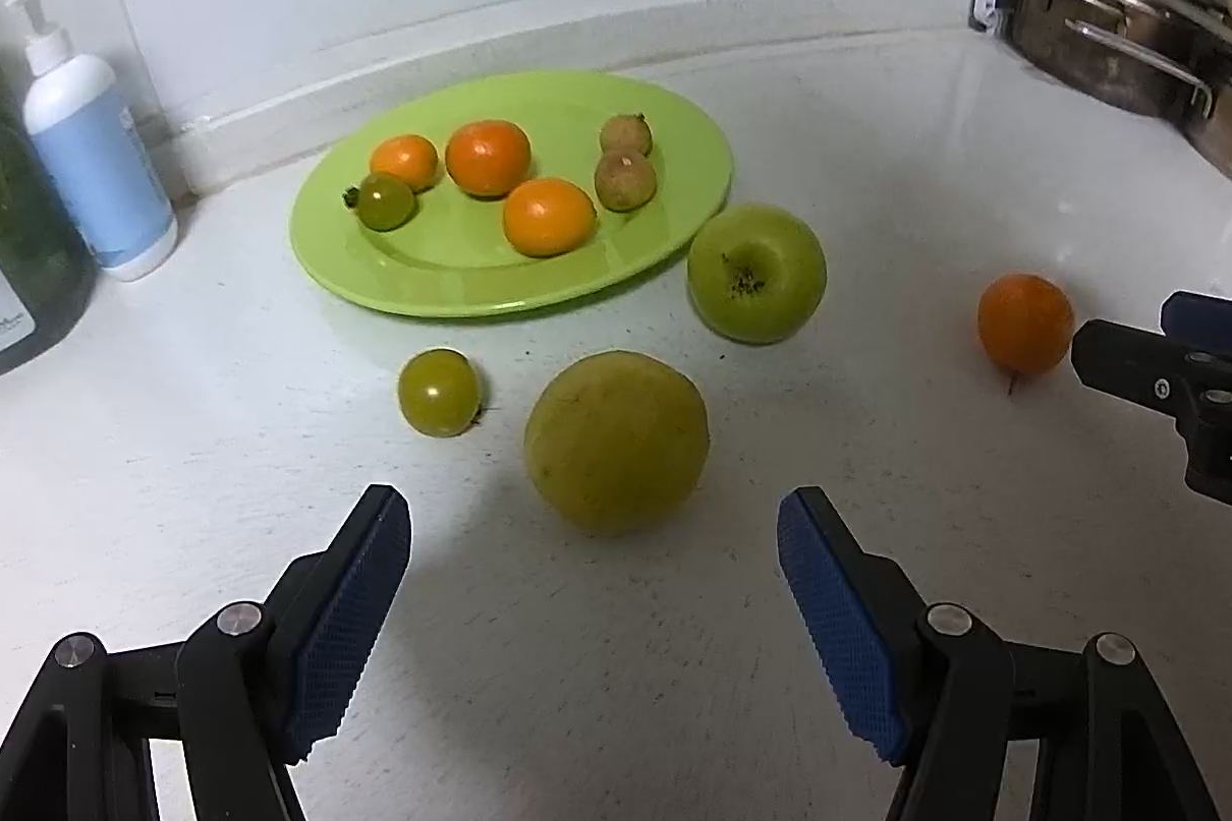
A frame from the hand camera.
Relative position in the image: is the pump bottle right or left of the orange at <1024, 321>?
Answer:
Left
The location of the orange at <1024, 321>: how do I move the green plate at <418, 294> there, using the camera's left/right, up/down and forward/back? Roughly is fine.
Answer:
Right: 22 cm, down: 1 cm and back: 5 cm
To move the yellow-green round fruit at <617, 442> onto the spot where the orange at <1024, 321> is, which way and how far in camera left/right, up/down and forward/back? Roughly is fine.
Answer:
Right: 15 cm, up: 3 cm and forward: 3 cm
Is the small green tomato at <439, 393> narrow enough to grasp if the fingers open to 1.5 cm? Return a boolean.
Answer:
False
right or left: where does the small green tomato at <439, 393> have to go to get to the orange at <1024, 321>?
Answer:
Right
